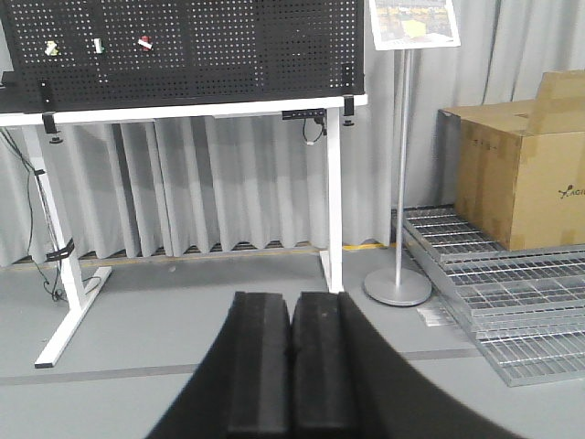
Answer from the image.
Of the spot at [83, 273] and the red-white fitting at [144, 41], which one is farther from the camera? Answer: The spot at [83, 273]
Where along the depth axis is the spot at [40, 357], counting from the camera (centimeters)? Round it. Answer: 158 cm
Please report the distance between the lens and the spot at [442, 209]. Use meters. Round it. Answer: 2.20 m
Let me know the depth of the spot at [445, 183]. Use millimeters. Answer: 2397 mm
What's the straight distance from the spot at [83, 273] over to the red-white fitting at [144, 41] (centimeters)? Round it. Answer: 133 cm
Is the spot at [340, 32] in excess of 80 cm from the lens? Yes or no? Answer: Yes
